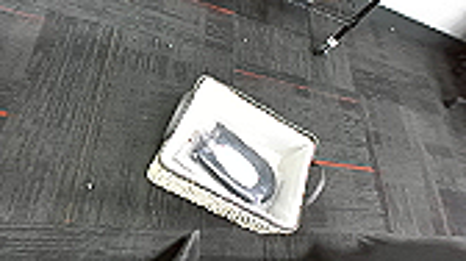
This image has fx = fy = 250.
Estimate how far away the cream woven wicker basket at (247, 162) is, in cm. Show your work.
Real size ~ 39.1 cm
Endpoints: (169, 123), (303, 190)
Size in the image = sqrt((303 - 169)**2 + (190 - 123)**2) = 150 px
Depth = focal length * real size / size in the image = 250 * 39.1 / 150 = 65.2 cm
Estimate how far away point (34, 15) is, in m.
0.73
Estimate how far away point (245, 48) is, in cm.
101.2
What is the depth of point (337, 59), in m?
1.22
